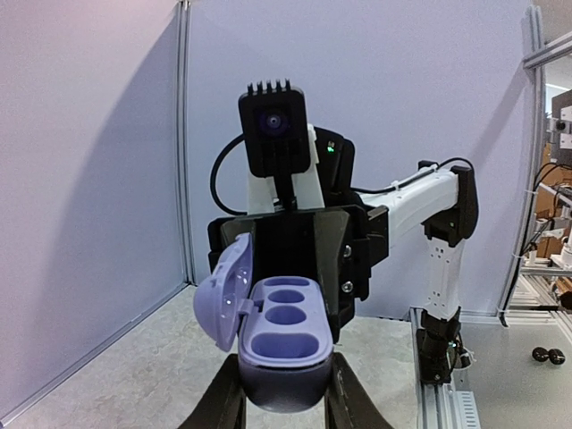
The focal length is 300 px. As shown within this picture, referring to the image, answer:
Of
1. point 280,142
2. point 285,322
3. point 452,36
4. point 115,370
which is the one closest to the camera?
point 285,322

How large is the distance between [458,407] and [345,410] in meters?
0.606

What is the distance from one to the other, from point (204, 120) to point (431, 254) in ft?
2.395

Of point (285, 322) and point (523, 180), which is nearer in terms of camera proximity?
point (285, 322)

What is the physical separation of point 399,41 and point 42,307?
3.427 ft

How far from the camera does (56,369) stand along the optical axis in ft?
1.596

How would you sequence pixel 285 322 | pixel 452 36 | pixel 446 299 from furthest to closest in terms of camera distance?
pixel 452 36, pixel 446 299, pixel 285 322

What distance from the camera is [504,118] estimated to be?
2.057 ft

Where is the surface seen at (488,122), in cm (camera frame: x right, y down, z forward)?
(53.1, -22.6, 64.5)

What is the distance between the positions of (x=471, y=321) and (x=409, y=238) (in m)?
0.317

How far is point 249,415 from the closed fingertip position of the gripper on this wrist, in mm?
502

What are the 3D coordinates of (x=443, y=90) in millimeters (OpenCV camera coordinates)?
(410, -306, 666)

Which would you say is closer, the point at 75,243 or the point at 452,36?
the point at 75,243

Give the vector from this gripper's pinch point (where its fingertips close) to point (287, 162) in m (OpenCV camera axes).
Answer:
(0.002, -0.081, 0.088)

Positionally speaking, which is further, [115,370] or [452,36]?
[452,36]

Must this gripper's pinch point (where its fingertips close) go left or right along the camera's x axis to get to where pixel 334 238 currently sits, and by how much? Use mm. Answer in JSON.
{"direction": "right", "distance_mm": 26}

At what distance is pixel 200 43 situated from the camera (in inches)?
32.71

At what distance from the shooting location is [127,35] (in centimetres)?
62.5

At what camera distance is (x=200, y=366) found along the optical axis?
23.28 inches

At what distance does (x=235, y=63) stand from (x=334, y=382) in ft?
2.933

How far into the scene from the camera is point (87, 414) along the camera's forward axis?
1.328ft

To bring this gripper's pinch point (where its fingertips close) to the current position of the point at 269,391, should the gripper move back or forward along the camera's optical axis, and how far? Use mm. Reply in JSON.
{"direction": "back", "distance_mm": 22}

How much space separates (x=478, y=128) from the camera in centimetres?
65.7

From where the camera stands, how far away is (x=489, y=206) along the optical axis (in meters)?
0.691

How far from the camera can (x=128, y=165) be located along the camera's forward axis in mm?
716

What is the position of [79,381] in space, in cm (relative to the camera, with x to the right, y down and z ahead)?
(-43.8, 36.8, 48.2)

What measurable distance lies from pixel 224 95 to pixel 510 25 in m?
0.853
